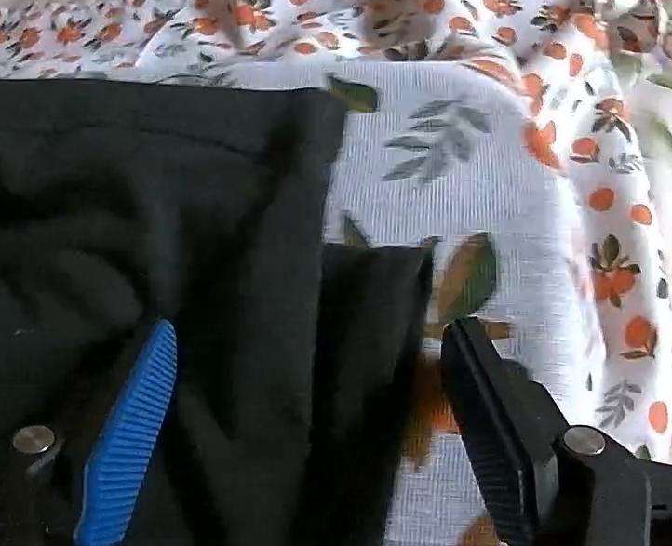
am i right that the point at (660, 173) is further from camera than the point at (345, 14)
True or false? False.
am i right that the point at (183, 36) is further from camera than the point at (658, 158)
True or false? True.
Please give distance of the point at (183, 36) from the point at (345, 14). 207 mm or so.
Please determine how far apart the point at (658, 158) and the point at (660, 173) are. roughly 17 mm
